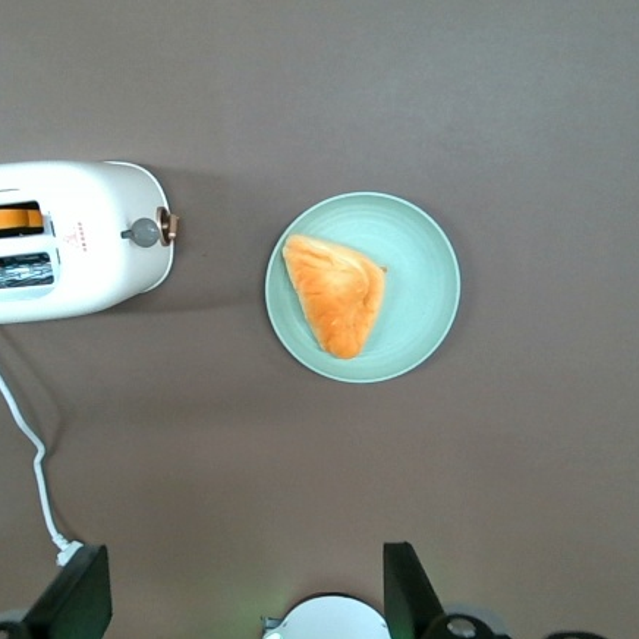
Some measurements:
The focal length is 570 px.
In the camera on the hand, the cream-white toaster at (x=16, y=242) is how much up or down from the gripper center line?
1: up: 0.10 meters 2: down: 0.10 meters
1
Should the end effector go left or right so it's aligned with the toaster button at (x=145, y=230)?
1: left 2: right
1
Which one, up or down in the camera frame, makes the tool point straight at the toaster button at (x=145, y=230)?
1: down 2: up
2
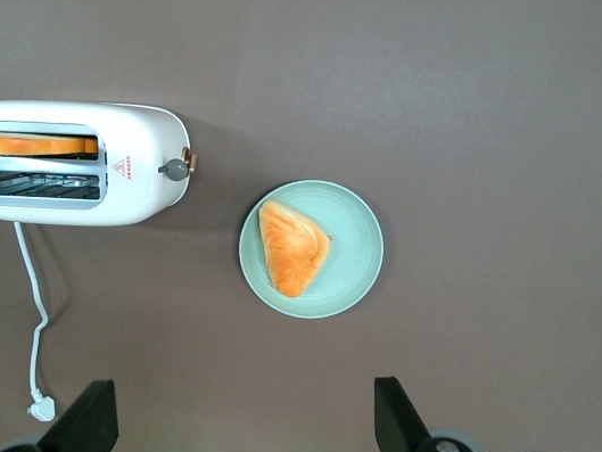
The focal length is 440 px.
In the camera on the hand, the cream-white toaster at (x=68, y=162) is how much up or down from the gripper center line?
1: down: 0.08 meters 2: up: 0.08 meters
2
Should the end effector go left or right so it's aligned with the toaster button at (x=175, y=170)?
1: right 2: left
2
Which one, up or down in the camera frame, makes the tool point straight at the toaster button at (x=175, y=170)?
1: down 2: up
2
